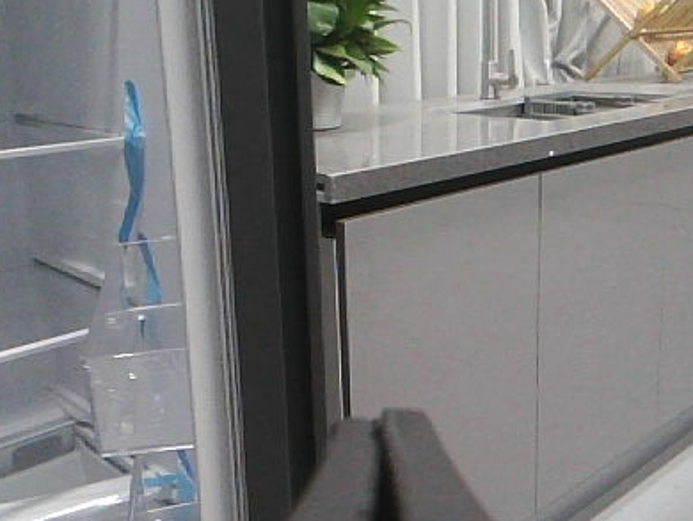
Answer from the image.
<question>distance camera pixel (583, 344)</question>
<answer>around 1.48 m</answer>
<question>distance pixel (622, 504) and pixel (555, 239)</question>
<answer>around 0.79 m</answer>
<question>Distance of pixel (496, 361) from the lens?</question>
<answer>around 1.30 m</answer>
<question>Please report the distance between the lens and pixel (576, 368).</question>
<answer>around 1.47 m</answer>
